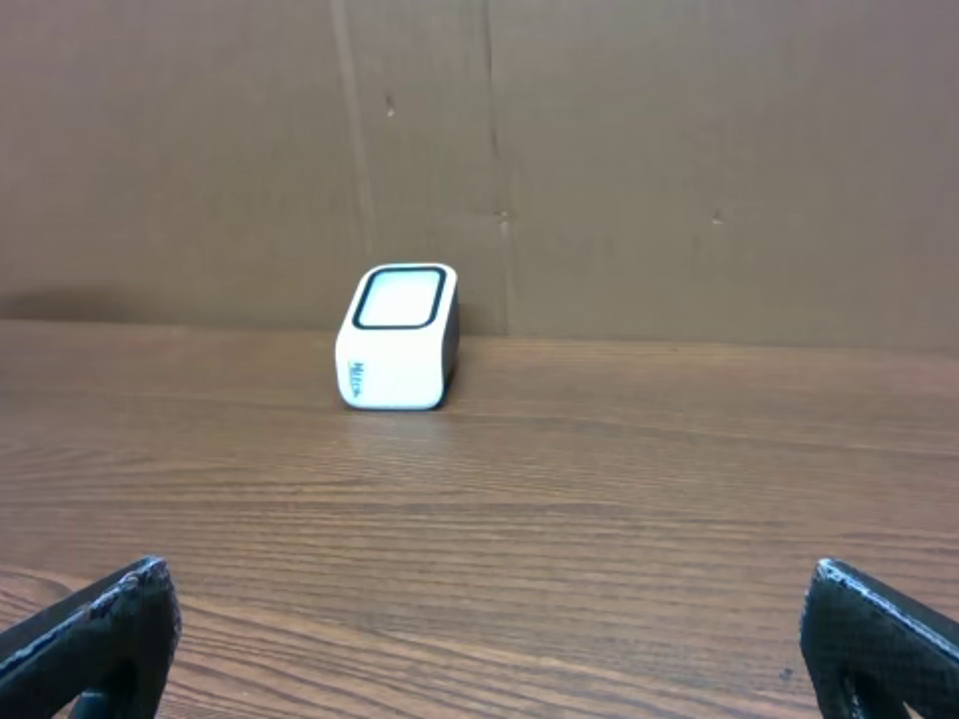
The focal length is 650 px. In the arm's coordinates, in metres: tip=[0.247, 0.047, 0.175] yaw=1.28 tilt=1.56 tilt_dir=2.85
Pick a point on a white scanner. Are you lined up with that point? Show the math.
White scanner: at (396, 338)
Going straight down, the gripper lands: below the image
Offset right in the image: about -0.082 m
Offset up in the image: about 0.399 m
Image right, in the arm's axes = (cos(yaw), sin(yaw)) = (cos(1.28), sin(1.28)) = (0.287, 0.958)
Image up, in the arm's axes = (-sin(yaw), cos(yaw)) = (-0.958, 0.287)
Move = offset right * image right + offset up * image up = -0.082 * (0.287, 0.958) + 0.399 * (-0.958, 0.287) = (-0.406, 0.036) m
Target = tip + move = (0.247, 0.047) + (-0.406, 0.036) = (-0.159, 0.083) m
Length of the move = sqrt((-0.406)^2 + 0.036^2) = 0.408 m
Lined up (within 0.02 m)? 0.408 >= 0.02, so no
